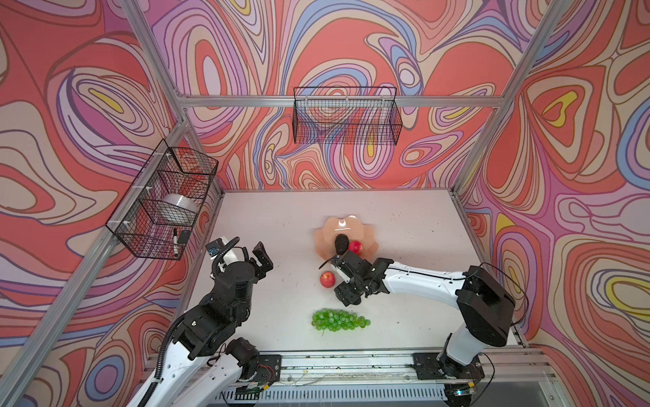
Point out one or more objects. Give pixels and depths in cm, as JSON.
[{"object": "pink faceted fruit bowl", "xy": [325, 236], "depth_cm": 102.1}, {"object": "dark avocado", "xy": [341, 242], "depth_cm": 98.7}, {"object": "silver tape roll", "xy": [188, 203], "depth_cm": 74.8}, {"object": "aluminium frame post", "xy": [501, 109], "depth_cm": 93.4}, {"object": "green grape bunch", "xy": [323, 320], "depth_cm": 80.3}]
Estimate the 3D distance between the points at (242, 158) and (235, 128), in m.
0.15
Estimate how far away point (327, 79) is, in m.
0.89
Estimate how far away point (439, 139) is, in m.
1.07
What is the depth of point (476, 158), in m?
1.12
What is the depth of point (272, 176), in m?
1.21
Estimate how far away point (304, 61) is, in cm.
84.7
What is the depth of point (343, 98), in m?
0.91
